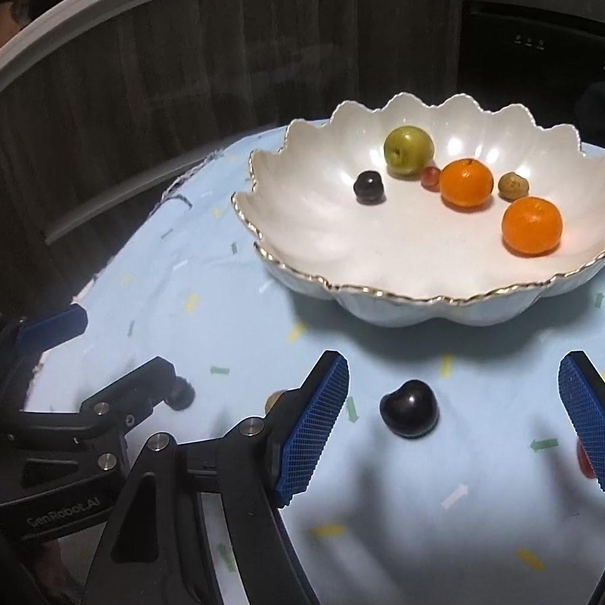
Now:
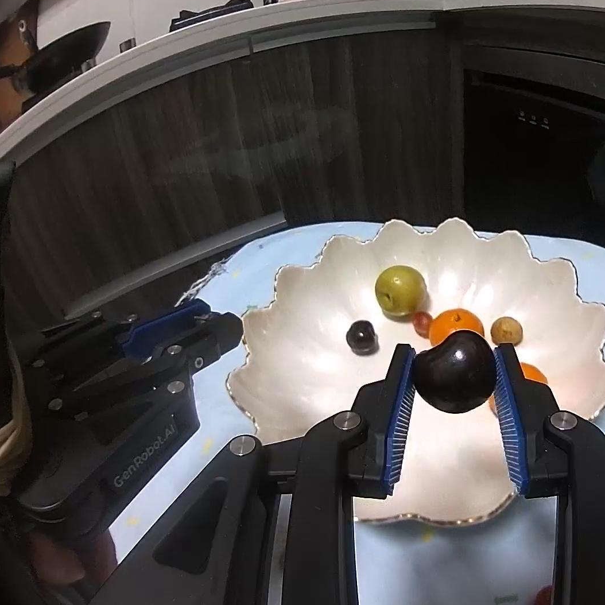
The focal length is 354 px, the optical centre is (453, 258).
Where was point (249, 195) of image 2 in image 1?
[246, 105]
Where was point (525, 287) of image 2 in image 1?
[530, 151]
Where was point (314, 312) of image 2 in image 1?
[320, 165]
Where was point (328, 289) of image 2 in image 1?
[335, 149]
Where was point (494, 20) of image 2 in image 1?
out of view
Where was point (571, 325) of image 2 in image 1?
[578, 176]
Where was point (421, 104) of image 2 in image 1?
[419, 30]
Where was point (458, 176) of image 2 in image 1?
hidden
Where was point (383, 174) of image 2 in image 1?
[378, 94]
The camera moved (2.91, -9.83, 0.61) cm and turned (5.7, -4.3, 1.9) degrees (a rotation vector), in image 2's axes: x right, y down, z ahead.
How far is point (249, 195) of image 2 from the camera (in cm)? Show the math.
Same point in image 1: (246, 105)
Lens distortion: too large to triangulate
Estimated depth ≈ 56.9 cm
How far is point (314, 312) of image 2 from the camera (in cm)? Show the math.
Same point in image 1: (320, 165)
Lens distortion: too large to triangulate
Estimated depth ≈ 30.7 cm
